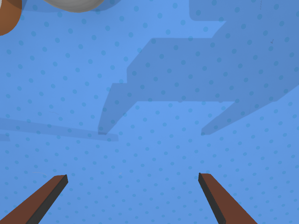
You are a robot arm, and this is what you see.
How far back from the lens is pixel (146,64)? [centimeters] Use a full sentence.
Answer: Pixel (146,64) appears at a camera distance of 11.8 cm.
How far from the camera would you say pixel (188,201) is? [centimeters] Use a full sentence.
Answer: The camera sees pixel (188,201) at a depth of 15.1 cm.
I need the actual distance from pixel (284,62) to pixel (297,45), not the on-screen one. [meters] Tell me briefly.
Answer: Straight-line distance, pixel (284,62) to pixel (297,45): 0.015 m.
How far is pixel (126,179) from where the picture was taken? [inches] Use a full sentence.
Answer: In camera coordinates, pixel (126,179) has a depth of 5.7 in.
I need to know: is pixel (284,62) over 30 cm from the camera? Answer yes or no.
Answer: No.
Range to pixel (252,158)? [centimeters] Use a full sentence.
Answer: Along the camera's viewing axis, pixel (252,158) is 13.9 cm out.
